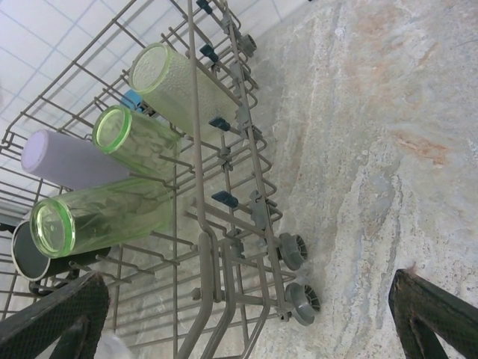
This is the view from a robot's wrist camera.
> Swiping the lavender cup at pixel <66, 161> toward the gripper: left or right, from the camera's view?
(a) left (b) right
(b) right
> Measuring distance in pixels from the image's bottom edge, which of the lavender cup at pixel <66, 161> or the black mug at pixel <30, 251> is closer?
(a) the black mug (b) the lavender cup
(a) the black mug
